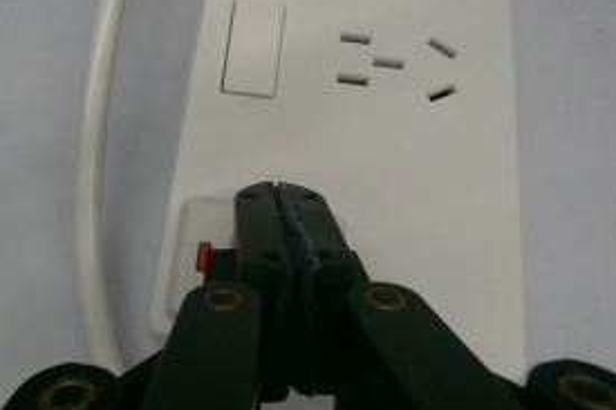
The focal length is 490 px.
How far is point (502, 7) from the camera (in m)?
0.133
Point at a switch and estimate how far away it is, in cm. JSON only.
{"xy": [249, 77], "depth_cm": 12.4}
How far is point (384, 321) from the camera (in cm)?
7.1
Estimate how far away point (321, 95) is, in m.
0.123
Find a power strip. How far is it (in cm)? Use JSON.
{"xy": [352, 101], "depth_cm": 12.3}
